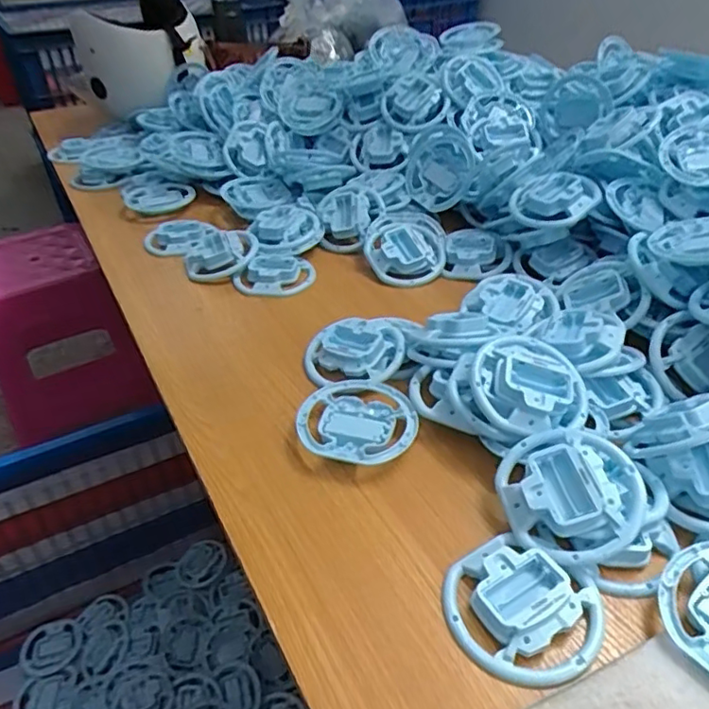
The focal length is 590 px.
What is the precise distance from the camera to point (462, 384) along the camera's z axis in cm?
51.4

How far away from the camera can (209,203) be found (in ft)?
3.058

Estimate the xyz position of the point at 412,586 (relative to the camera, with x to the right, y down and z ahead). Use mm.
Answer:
(41, 165, 416)

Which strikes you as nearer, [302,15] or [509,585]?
[509,585]

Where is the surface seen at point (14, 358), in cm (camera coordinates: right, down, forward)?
(-76.1, 1.0, 131.4)

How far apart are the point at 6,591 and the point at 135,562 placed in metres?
0.216

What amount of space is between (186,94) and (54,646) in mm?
1029

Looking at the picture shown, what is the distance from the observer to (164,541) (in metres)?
1.148

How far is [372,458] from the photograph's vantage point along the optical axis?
49.2 centimetres

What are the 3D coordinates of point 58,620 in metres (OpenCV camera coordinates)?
(-0.551, 0.495, 1.091)

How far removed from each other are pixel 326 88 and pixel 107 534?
34.29 inches

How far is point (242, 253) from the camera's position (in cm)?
76.3

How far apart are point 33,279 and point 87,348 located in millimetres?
586

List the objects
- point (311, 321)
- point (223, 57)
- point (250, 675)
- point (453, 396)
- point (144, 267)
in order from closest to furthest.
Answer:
1. point (453, 396)
2. point (311, 321)
3. point (144, 267)
4. point (250, 675)
5. point (223, 57)

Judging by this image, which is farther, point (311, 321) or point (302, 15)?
point (302, 15)

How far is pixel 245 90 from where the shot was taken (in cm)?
103.6

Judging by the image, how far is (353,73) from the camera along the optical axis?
0.994 metres

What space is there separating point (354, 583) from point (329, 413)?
6.41 inches

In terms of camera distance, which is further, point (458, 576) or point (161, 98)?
point (161, 98)

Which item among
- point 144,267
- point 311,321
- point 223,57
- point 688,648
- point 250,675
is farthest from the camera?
point 223,57

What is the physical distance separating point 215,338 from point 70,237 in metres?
0.959

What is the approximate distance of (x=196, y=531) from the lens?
46.24 inches

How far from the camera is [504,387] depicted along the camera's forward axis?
485 millimetres
